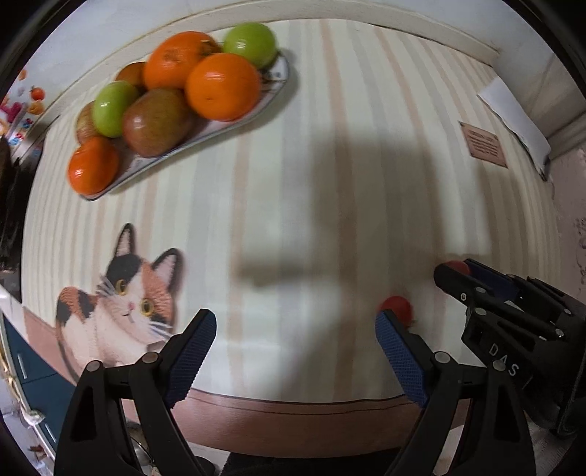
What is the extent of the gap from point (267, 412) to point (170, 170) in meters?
0.238

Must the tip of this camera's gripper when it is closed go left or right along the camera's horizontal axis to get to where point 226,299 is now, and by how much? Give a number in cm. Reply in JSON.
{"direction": "left", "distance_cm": 5.3}

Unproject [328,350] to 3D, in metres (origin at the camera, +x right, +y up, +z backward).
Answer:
(0.026, -0.079, -0.159)

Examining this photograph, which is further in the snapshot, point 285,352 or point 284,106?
point 284,106

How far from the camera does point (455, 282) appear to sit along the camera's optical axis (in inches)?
4.82

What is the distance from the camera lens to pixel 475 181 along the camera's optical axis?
6.59 inches

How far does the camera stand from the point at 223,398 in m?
0.157

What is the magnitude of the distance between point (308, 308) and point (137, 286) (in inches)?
6.31

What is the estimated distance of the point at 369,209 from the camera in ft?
0.557

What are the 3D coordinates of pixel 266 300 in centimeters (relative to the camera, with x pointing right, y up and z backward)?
(-2.1, -4.0, -16.6)

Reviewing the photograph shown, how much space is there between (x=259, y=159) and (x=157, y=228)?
0.112 meters

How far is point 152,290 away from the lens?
0.563ft

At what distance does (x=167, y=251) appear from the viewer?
17.5cm

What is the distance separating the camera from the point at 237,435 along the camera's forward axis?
0.497ft

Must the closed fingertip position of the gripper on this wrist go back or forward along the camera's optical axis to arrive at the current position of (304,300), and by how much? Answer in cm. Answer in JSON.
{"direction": "forward", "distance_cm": 3.4}

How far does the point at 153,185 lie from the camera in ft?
0.601

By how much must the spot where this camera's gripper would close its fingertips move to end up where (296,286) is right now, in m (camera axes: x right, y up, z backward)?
(0.002, 0.006, -0.036)

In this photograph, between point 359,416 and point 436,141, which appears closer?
point 359,416

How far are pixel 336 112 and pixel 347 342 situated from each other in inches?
7.94

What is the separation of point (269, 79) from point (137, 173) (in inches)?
5.91

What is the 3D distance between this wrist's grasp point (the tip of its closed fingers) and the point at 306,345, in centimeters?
5.0

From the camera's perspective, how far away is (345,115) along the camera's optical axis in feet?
0.593

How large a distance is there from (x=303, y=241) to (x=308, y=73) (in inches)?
7.34

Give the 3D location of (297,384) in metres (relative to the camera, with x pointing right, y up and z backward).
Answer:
(0.002, -0.109, -0.157)
